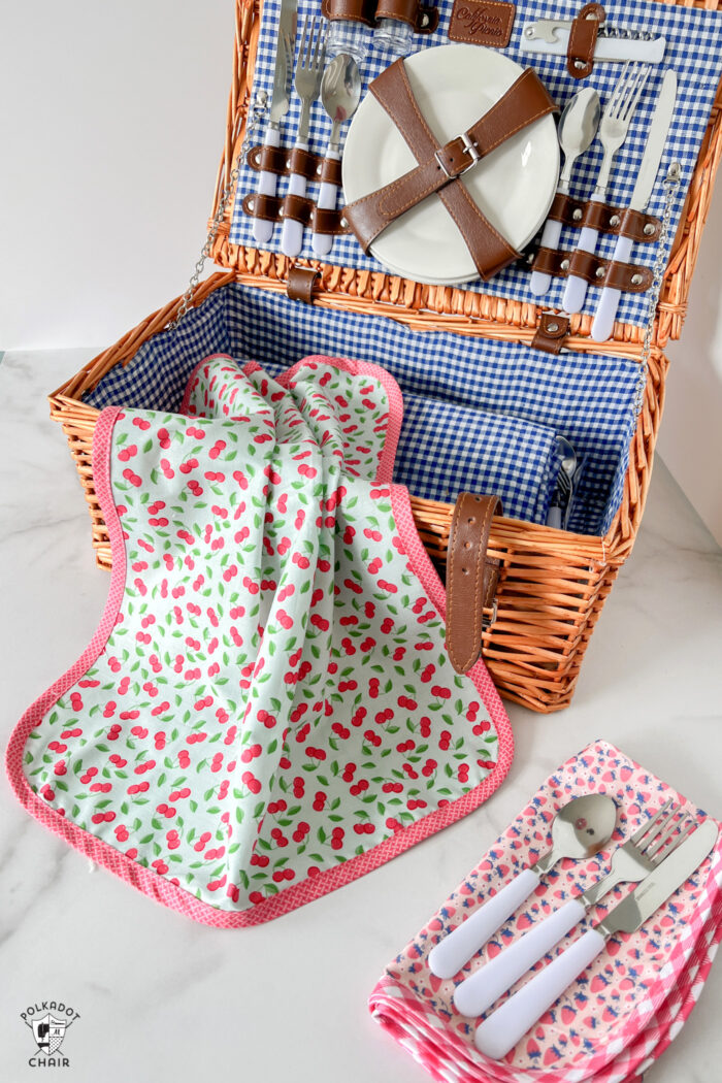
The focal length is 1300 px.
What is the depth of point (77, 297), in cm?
118.0
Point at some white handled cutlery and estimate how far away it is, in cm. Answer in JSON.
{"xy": [637, 200], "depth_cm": 96.1}
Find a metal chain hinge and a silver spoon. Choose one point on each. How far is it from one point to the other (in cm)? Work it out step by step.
Metal chain hinge: pixel (223, 202), depth ≈ 104.7 cm
Silver spoon: pixel (572, 150), depth ≈ 95.6 cm
Offset across the image ≈ 26.7 cm
Depth offset = 104.7 − 95.6 = 9.1 cm
Distance = √(offset across the image² + depth offset²) = √(26.7² + 9.1²) = 28.2 cm
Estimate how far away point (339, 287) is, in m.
1.048
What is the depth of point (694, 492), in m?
1.085
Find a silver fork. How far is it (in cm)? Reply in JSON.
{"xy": [611, 145], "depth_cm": 95.6}
